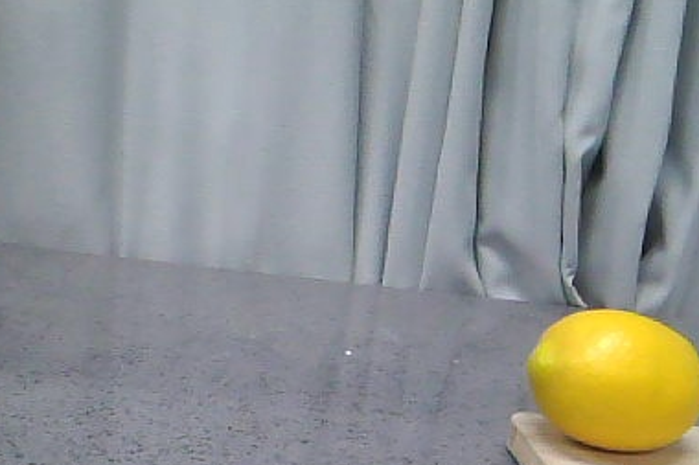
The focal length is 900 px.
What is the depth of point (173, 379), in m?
0.495
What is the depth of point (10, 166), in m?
0.716
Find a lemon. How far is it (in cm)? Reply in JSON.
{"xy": [618, 377], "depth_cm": 38.8}
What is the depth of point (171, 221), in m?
0.754
